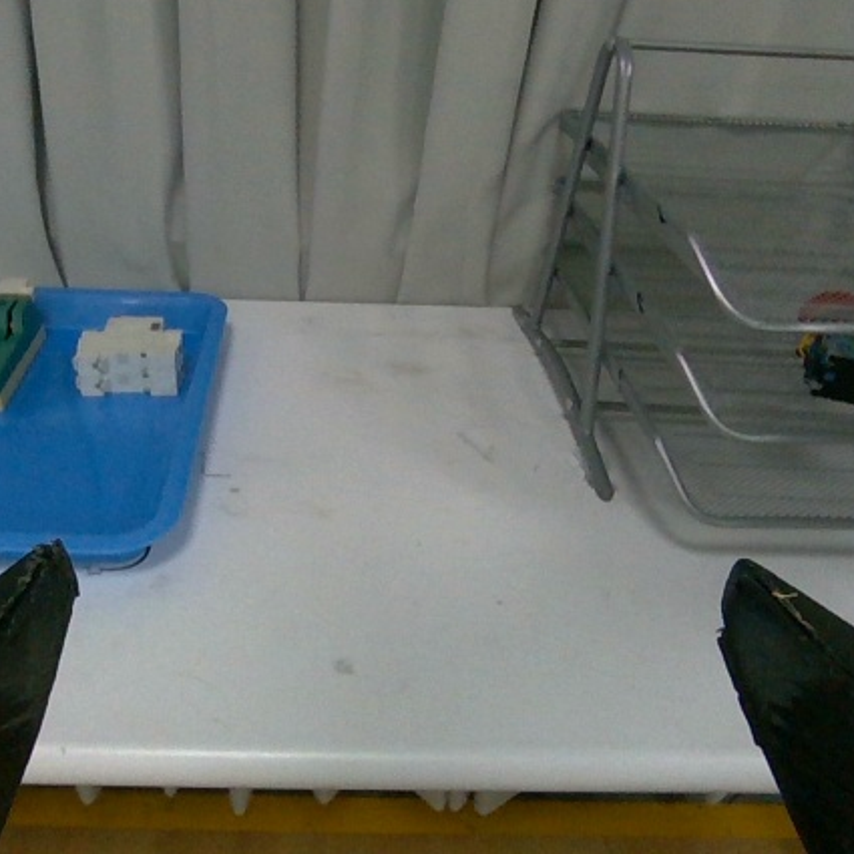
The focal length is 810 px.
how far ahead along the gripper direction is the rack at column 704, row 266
29.0 cm
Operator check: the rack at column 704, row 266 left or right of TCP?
Right
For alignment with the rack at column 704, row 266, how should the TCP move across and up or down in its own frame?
Right by 18.4 cm; down by 7.6 cm
